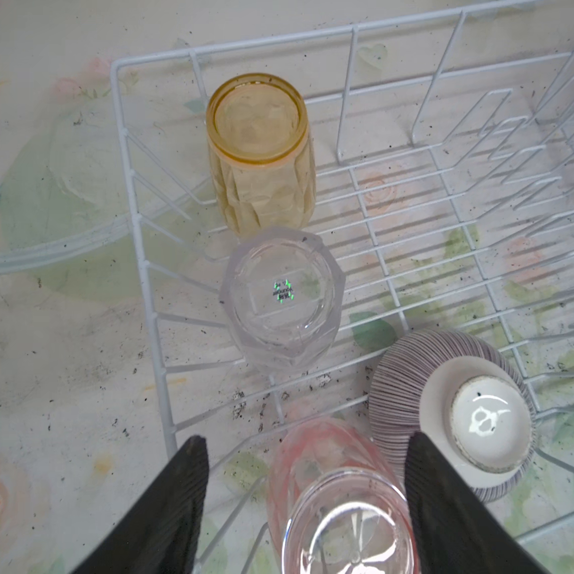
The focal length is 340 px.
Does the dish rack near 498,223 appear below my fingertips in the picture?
No.
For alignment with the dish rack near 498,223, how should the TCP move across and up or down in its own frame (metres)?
Right 0.187 m, down 0.025 m.
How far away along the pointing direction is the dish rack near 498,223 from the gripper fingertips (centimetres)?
24.3 cm.
